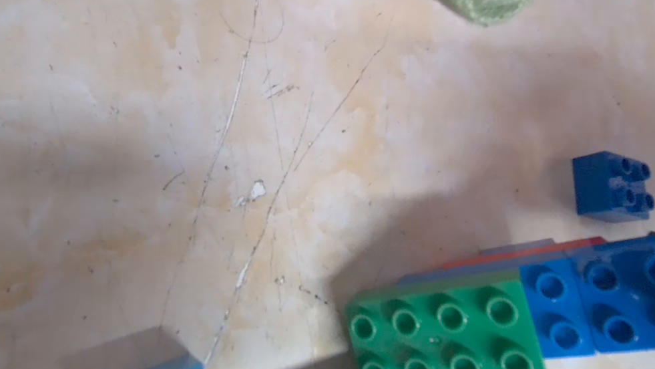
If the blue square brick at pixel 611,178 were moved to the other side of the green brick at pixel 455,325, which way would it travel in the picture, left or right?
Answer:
left
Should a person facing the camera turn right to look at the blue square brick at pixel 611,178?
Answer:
no
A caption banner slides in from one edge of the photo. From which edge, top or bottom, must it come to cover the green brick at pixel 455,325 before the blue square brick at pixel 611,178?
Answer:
bottom
